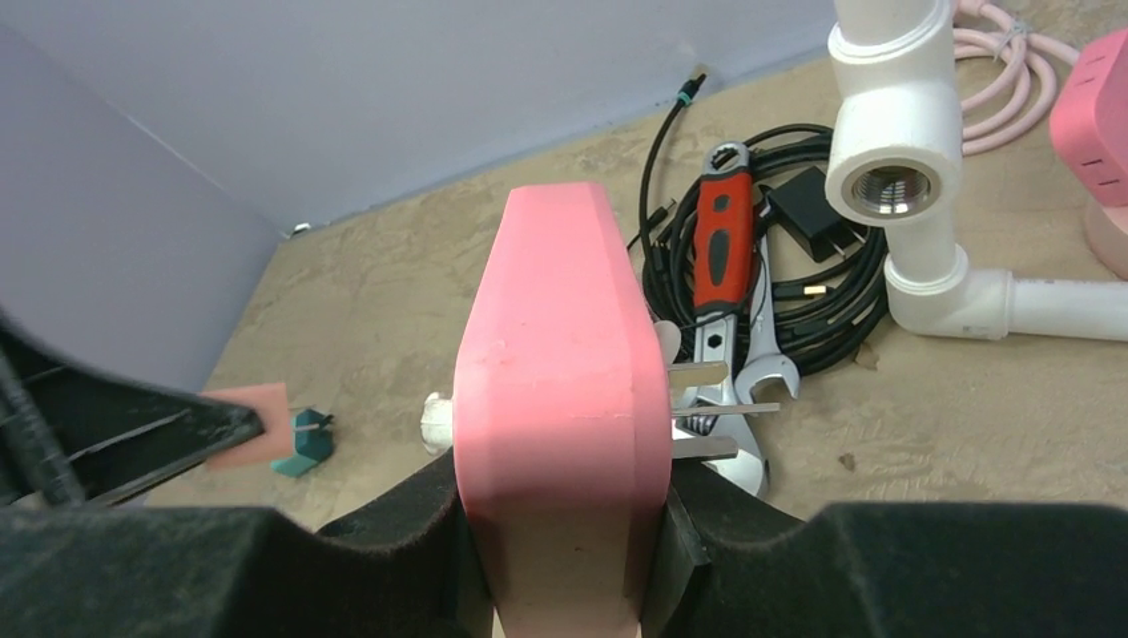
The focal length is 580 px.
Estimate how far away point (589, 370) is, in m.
0.083
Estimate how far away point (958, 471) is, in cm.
25.6
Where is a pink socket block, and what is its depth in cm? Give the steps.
Pixel: (562, 388)
Endpoints: (454, 414), (670, 408)
Size in the image = √((670 - 454)² + (414 - 408)²) = 216 px
Physical size ≈ 3.0 cm
Depth = focal length × physical size / size in the image = 580 × 3.0 / 216 = 8.1 cm
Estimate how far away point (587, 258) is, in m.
0.114
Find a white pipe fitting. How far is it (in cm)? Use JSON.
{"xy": [894, 172], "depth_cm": 18.0}
